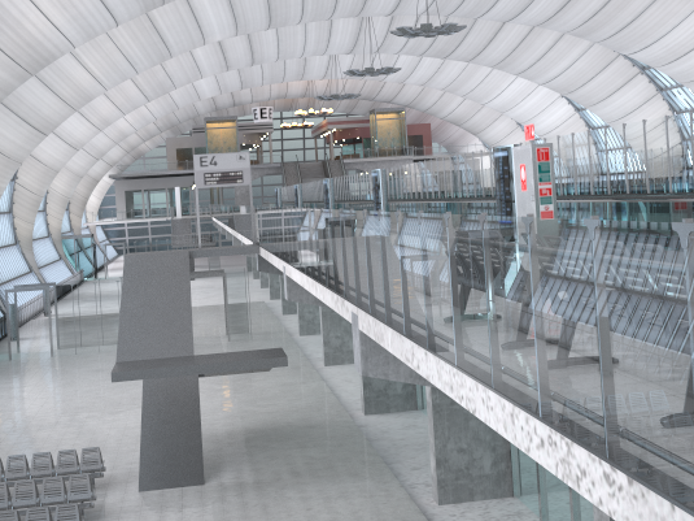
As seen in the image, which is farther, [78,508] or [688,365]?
[78,508]

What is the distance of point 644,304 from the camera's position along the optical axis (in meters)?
4.47

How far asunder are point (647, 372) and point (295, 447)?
25210mm

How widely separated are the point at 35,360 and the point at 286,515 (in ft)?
97.1

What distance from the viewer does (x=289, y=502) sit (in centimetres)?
2412

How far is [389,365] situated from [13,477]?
1595 cm

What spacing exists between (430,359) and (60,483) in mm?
17018

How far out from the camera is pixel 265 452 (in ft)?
94.8

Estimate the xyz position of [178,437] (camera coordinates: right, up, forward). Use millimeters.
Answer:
(-3989, -4166, 28006)

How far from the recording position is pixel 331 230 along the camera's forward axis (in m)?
14.6

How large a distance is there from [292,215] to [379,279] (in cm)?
923

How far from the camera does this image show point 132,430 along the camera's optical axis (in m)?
33.0

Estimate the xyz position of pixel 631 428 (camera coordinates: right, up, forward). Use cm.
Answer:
(117, -68, 473)

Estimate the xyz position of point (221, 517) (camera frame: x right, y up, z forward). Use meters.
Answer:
(-2.47, -5.05, 23.35)

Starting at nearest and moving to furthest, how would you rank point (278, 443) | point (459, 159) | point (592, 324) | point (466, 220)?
point (592, 324) → point (466, 220) → point (278, 443) → point (459, 159)

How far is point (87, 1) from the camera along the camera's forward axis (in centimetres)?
4433

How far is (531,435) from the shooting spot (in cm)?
627

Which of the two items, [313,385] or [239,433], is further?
[313,385]

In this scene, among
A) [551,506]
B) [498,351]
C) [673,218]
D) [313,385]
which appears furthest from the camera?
[313,385]

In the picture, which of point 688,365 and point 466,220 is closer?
point 688,365

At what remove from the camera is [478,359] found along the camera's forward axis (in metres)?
7.29

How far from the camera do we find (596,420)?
5158 millimetres

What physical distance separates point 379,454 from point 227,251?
6.91m
